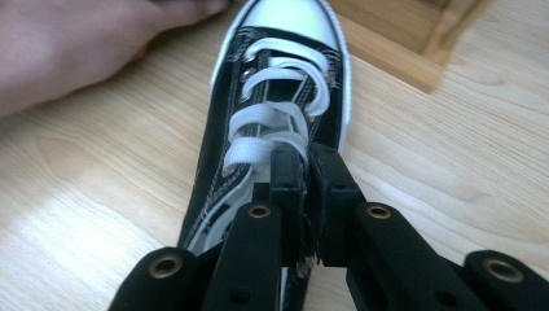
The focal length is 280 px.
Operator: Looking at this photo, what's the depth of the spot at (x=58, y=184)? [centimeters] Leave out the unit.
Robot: 18.2
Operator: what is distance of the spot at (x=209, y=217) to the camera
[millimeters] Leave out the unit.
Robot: 115
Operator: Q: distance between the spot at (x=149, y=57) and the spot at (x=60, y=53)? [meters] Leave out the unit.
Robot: 0.073
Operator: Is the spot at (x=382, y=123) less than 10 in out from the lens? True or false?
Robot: True
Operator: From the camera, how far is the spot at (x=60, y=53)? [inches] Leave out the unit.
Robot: 5.7
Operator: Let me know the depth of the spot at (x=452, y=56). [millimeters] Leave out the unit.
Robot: 225
